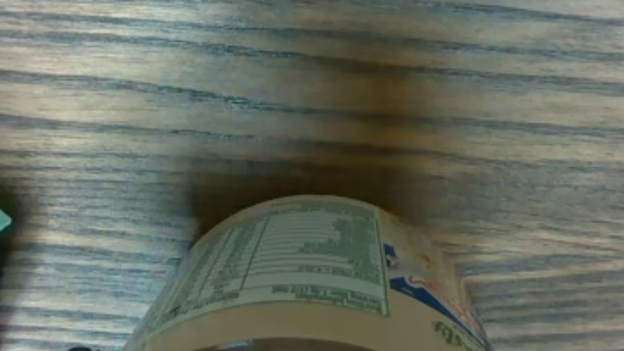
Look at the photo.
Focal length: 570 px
From where the picture was taken, the spot at pixel (87, 186) is about 123 mm away.
Straight-line distance, the spot at pixel (92, 339) to the spot at pixel (445, 157): 91 mm.
The camera sees the spot at pixel (377, 35) at a depth of 111 mm.
The camera depth at the spot at pixel (29, 295) is 131 mm.
The range from the camera to the spot at pixel (445, 157) is 117 mm.
The depth of the spot at pixel (273, 308) is 75 mm.
